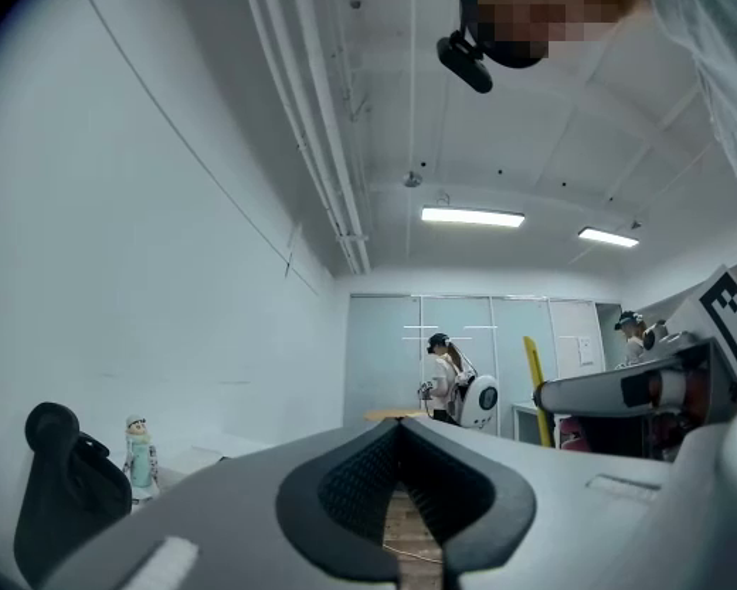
Q1. Out of the point at (x=268, y=400) and the point at (x=400, y=199), which is closer in?
A1. The point at (x=268, y=400).

Q2. How far back from the lens is the point at (x=542, y=316)?
A2. 2.81 m.

Q3. i need the depth for the point at (x=333, y=220)
A3. 2.27 m.

Q4. How far away from the viewer does the point at (x=391, y=206) sit?
A4. 3.18 m.

Q5. distance camera the point at (x=228, y=202)
A5. 1.21 m.

